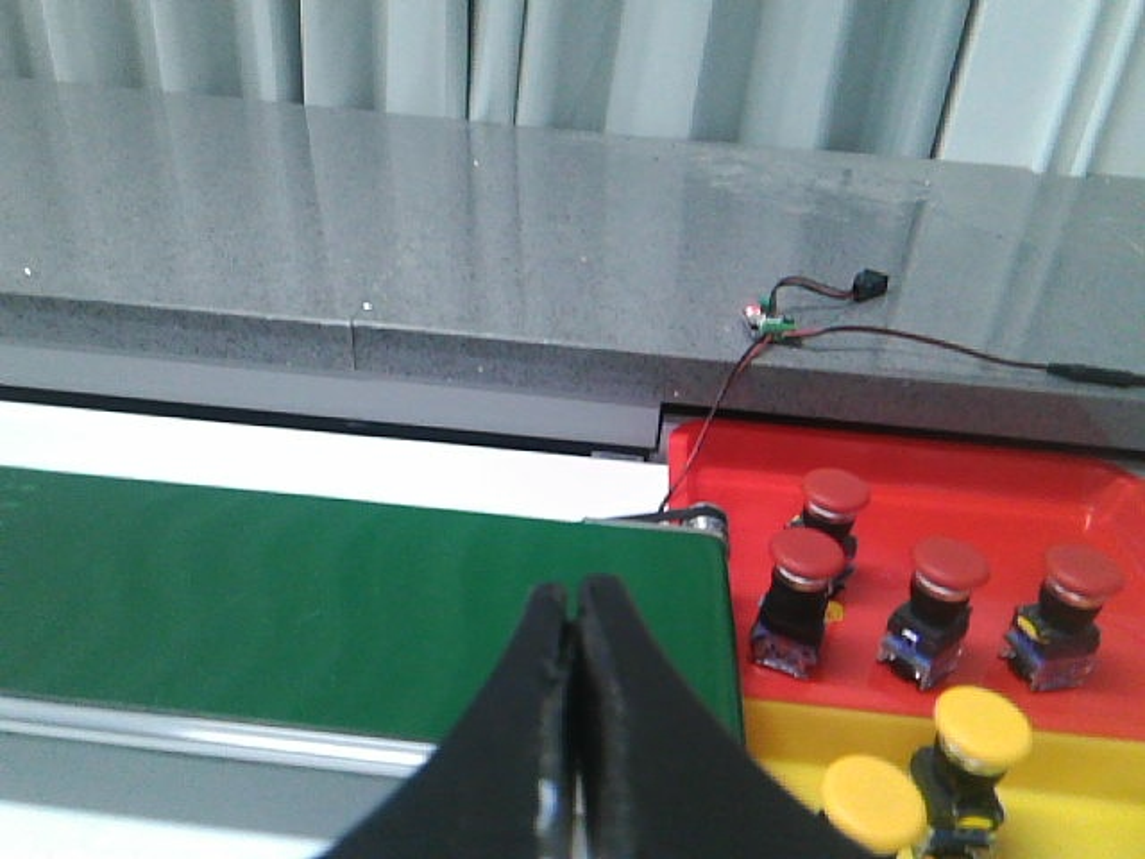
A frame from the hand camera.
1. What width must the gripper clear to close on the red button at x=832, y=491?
Best guess: 3.6 cm.
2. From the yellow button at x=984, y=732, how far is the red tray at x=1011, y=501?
Around 30.2 cm, point to point.
